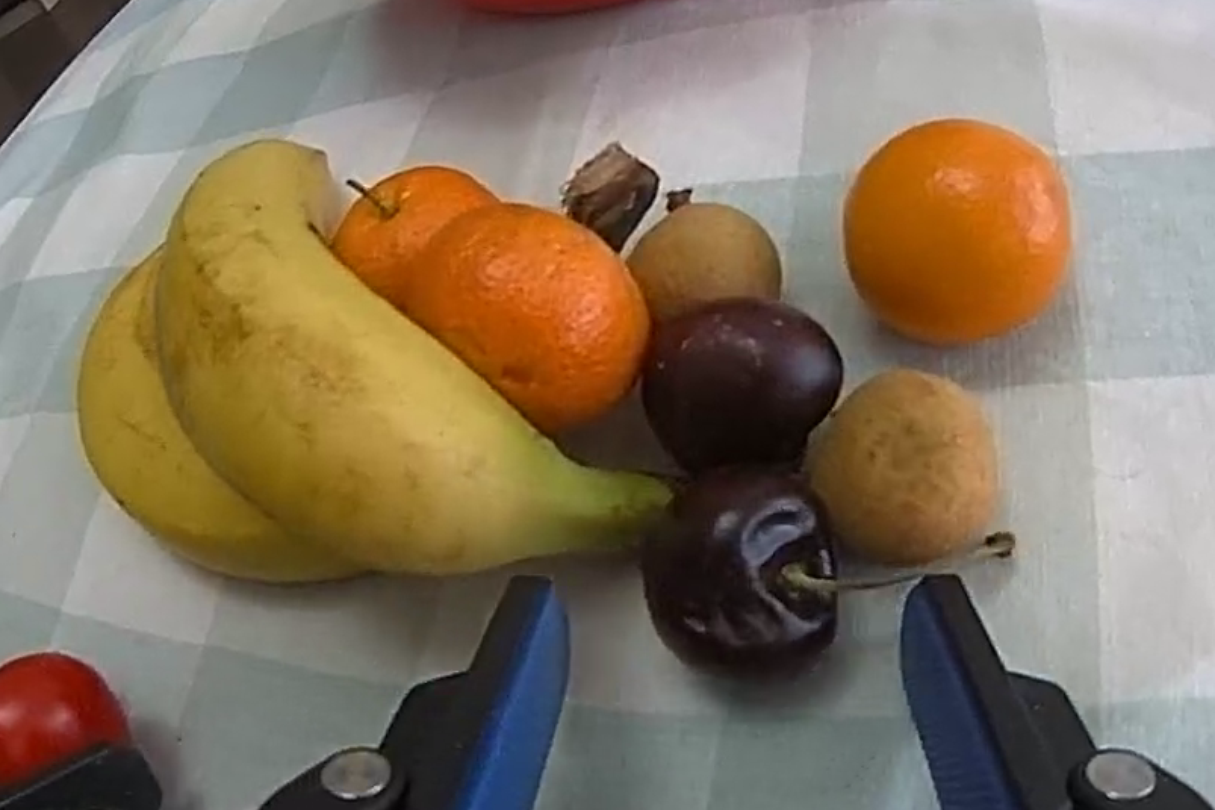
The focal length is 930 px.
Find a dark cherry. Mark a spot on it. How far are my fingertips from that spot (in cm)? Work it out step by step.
Where the fingertips would meet: pixel (735, 621), depth ~ 12.9 cm
Dark cherry: pixel (742, 568), depth ~ 11.6 cm
Forward = object depth - fingertip depth = 11.6 - 12.9 = -1.3 cm
Right of the fingertips ~ 0.1 cm
Down from the fingertips ~ -1.1 cm
Distance = sqrt(forward**2 + right**2 + down**2) = sqrt((-1.3)**2 + 0.1**2 + (-1.1)**2) = 1.7 cm
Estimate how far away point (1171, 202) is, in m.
0.158
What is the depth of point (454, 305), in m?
0.128
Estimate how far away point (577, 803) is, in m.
0.123
